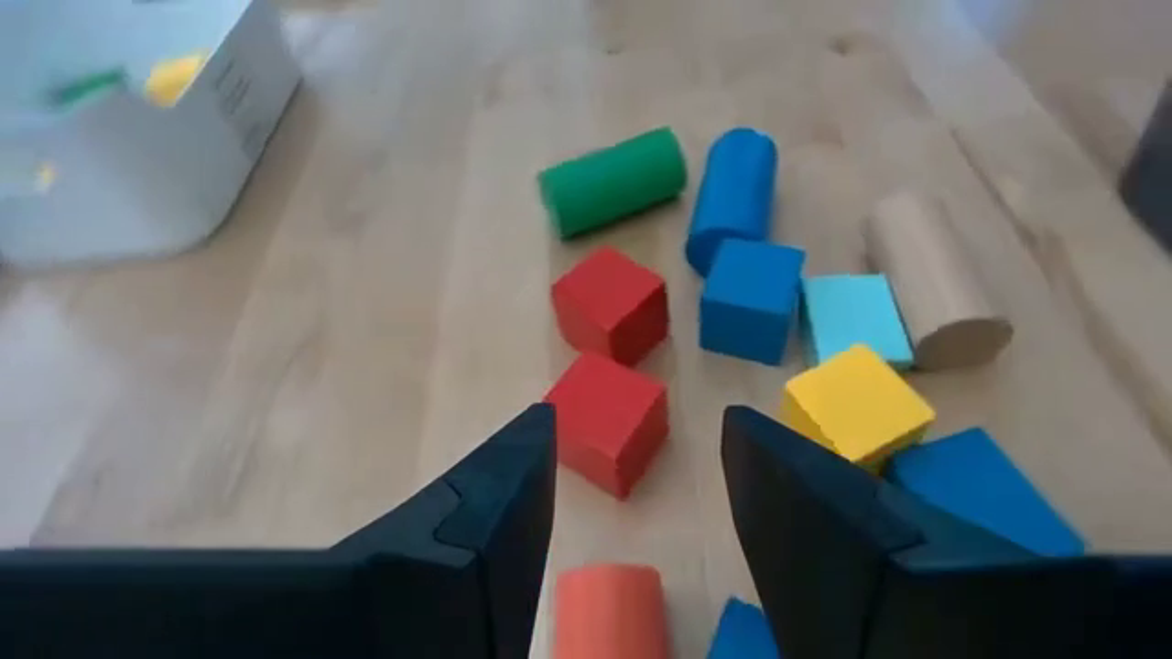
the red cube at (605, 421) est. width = 4 centimetres
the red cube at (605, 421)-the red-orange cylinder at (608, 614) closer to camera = the red-orange cylinder
